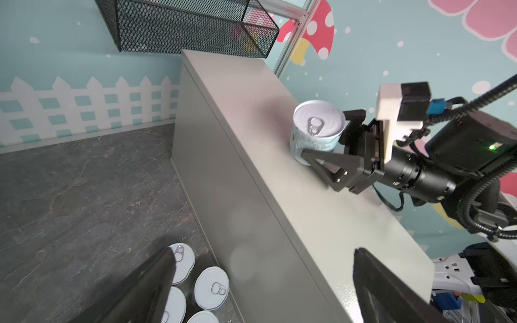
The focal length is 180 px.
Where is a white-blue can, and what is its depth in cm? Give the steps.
Pixel: (318, 120)
Edge pixels: (292, 129), (339, 136)
Size in pixels = √((339 − 292)² + (136 − 129)²) = 48 px
Actual size ≈ 6.5 cm
Distance = focal length × actual size / size in pixels = 180 × 6.5 / 48 = 24.4 cm
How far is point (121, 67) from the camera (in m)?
0.483
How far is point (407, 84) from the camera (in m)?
0.195
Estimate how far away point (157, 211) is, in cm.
48.7
